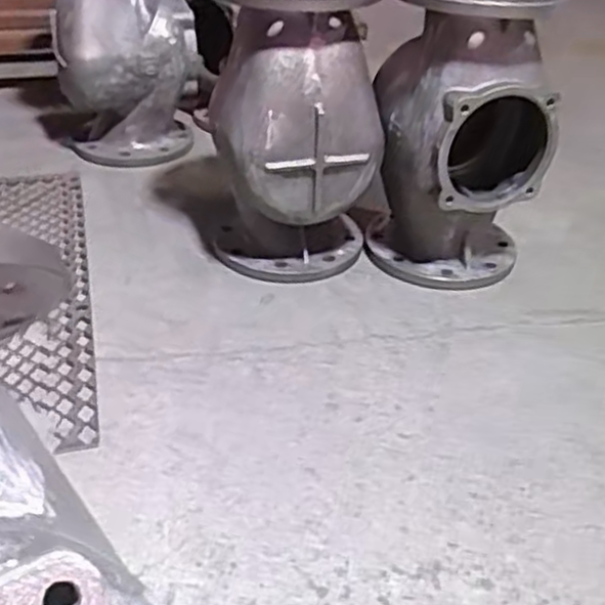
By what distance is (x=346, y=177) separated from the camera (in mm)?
892

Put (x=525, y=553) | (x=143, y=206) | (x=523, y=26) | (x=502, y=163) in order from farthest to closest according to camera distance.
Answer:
(x=143, y=206), (x=502, y=163), (x=523, y=26), (x=525, y=553)

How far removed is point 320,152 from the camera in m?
0.869

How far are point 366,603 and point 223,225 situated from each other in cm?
62.2

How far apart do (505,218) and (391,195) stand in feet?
0.834

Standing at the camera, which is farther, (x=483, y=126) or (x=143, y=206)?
(x=143, y=206)

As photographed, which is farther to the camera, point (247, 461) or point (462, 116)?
point (462, 116)

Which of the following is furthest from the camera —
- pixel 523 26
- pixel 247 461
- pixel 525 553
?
pixel 523 26

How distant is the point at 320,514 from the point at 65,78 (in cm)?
89.4

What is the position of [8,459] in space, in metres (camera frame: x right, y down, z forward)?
(-0.117, 0.062, 0.291)

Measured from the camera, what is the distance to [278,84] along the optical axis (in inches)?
32.50

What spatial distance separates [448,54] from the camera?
0.848m

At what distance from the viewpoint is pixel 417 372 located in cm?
82.1

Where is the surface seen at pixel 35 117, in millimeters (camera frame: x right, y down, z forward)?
(-521, -361, 1425)

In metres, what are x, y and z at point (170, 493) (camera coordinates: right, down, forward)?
(-0.121, 0.176, 0.670)

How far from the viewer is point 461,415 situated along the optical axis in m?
0.766

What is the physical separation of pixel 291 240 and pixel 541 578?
0.571 metres

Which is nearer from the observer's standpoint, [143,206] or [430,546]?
[430,546]

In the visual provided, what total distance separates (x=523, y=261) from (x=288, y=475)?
1.675ft

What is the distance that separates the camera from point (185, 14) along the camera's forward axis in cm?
118.7

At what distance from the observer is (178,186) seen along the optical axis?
1209mm

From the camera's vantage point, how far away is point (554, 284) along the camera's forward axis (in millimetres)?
970

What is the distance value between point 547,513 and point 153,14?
93.6cm
